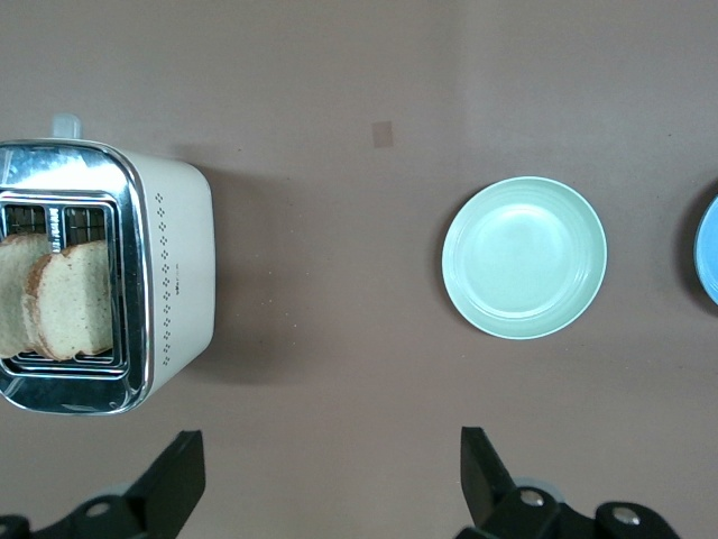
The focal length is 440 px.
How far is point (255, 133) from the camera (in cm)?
52.9
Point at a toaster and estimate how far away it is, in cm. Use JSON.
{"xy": [75, 191], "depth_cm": 36.4}
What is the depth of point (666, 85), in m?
0.511
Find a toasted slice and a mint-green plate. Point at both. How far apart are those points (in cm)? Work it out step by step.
Toasted slice: pixel (65, 300), depth ≈ 36.2 cm
Mint-green plate: pixel (524, 255), depth ≈ 53.9 cm
Gap across the image ≈ 45.3 cm
Depth gap = 53.9 − 36.2 = 17.7 cm
Total distance = √(gap across the image² + depth gap²) = √(45.3² + 17.7²) = 48.6 cm
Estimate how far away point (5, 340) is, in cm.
36.4
